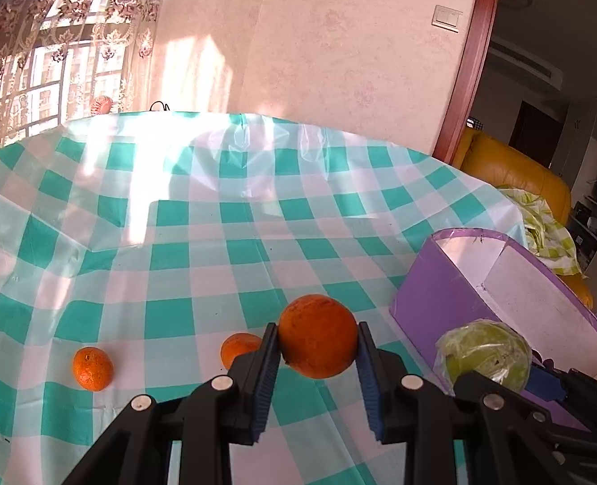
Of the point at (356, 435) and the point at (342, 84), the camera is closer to the point at (356, 435).
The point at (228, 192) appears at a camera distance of 0.51 m.
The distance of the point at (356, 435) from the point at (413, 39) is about 0.99 m.
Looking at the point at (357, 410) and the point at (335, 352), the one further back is the point at (357, 410).
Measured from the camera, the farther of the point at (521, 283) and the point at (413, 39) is the point at (413, 39).
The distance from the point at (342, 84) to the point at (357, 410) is 0.93 m.
